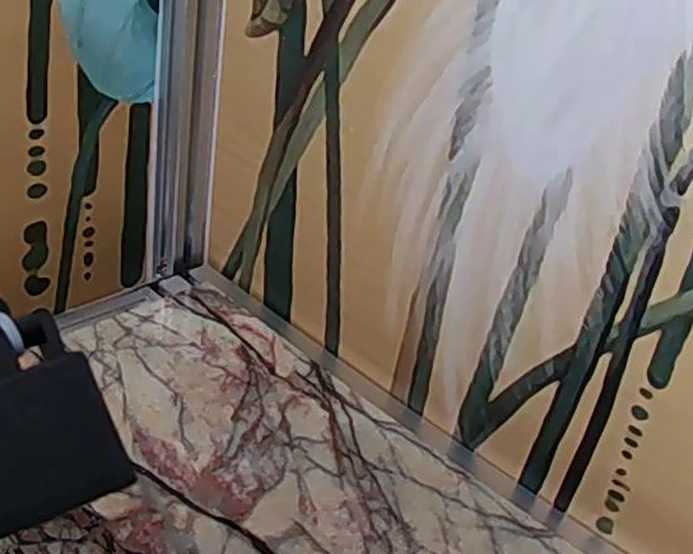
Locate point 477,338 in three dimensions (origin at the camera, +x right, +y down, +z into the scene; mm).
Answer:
(80, 38, 518)

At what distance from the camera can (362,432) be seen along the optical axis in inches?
20.77

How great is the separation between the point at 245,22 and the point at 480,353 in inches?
10.92

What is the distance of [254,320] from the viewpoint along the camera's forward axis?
0.611 meters

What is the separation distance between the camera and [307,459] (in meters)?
0.501

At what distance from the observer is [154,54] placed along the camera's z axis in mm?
605

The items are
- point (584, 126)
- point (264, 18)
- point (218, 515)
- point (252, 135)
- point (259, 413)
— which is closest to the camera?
point (584, 126)

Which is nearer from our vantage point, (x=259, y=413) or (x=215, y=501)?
(x=215, y=501)

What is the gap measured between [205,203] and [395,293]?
19.5 centimetres

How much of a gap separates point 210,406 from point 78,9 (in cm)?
28.0

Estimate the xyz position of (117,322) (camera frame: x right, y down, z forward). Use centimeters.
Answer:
(-15.8, 3.4, 58.3)

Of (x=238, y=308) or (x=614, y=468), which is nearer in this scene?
(x=614, y=468)

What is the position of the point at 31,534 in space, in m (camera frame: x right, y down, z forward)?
(-0.161, 0.141, 0.416)

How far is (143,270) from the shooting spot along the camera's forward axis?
2.290ft

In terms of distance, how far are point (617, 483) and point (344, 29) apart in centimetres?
32.2

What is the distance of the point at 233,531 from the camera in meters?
0.446

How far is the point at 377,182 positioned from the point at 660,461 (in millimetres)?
246

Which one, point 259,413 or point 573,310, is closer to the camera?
point 573,310

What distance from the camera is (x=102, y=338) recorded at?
567mm

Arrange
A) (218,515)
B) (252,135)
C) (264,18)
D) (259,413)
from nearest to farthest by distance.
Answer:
(218,515) → (259,413) → (264,18) → (252,135)

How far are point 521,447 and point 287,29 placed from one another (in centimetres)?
31.0

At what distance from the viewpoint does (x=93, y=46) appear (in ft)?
1.852

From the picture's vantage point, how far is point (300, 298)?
24.68 inches
